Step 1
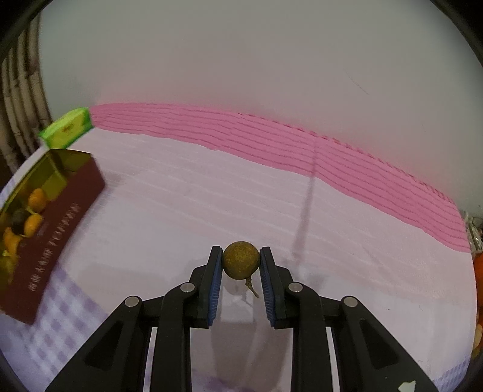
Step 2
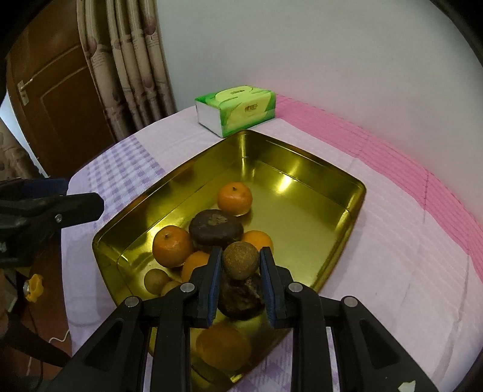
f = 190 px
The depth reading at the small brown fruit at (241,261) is 4.3 in.
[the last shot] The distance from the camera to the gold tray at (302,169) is 9.0 in.
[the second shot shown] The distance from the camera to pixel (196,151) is 12.0 in.
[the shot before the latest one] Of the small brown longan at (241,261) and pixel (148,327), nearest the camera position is pixel (148,327).
